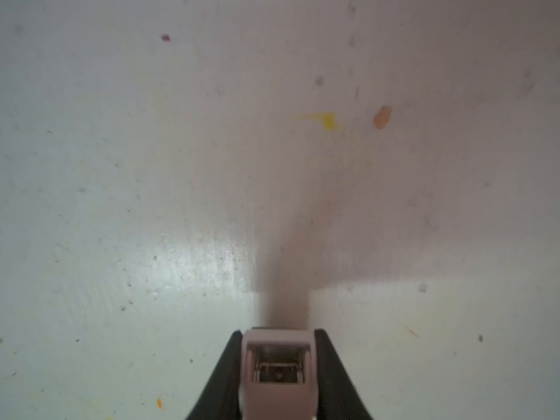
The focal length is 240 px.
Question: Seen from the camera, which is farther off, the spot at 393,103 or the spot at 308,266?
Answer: the spot at 308,266

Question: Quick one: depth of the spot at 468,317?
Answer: approx. 11.8cm

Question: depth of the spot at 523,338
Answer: approx. 12.1cm

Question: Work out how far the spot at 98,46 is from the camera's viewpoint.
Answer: approx. 8.2cm

